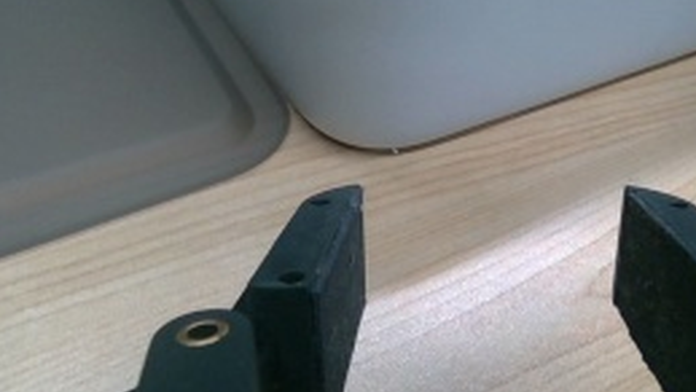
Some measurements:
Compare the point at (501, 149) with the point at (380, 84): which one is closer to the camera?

the point at (380, 84)

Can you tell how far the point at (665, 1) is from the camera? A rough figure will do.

around 184mm

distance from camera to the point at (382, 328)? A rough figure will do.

around 139mm

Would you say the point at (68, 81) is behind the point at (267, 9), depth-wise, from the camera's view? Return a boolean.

true

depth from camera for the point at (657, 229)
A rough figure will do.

around 81mm

